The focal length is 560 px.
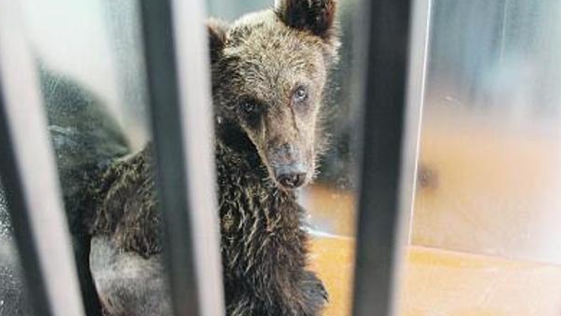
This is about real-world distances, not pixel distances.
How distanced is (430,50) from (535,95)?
0.81 feet

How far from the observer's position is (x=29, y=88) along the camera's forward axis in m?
0.23

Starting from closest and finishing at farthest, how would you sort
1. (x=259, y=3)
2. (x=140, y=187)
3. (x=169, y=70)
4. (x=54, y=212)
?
(x=169, y=70) → (x=54, y=212) → (x=140, y=187) → (x=259, y=3)

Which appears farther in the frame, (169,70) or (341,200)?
(341,200)

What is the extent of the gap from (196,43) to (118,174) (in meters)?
0.90

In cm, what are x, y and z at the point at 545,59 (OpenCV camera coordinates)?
(56, -21, 117)

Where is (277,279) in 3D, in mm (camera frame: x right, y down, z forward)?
(-6, 220, 1009)

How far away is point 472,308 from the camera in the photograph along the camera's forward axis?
1219 millimetres

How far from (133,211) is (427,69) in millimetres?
727

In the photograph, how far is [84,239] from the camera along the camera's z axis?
3.60 ft

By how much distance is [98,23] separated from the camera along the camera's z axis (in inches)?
39.3

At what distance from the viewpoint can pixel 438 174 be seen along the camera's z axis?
1343 millimetres

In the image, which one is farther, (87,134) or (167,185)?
(87,134)

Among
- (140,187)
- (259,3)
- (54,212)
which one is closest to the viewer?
(54,212)

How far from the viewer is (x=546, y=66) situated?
117 centimetres

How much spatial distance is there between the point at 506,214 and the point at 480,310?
0.84 feet

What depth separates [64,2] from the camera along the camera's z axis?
3.00 feet

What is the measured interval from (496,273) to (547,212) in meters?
0.18

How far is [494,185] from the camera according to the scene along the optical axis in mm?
1310

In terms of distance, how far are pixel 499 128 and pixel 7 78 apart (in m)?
1.21

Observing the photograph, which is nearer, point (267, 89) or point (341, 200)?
point (267, 89)

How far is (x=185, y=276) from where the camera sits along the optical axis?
25 centimetres

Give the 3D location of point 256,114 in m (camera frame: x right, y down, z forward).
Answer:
(-0.05, -0.08, 1.04)
